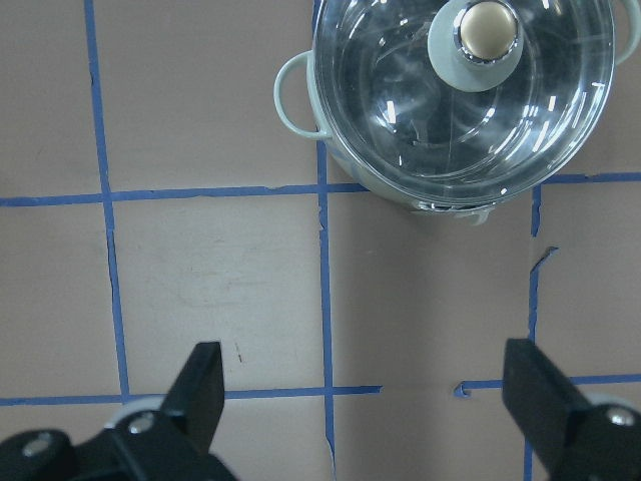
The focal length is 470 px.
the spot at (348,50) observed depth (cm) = 40.2
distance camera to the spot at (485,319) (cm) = 54.4
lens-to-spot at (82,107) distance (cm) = 50.2
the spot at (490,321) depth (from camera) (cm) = 54.5
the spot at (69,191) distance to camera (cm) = 51.4
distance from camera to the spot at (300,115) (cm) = 50.8
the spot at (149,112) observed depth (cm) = 50.4
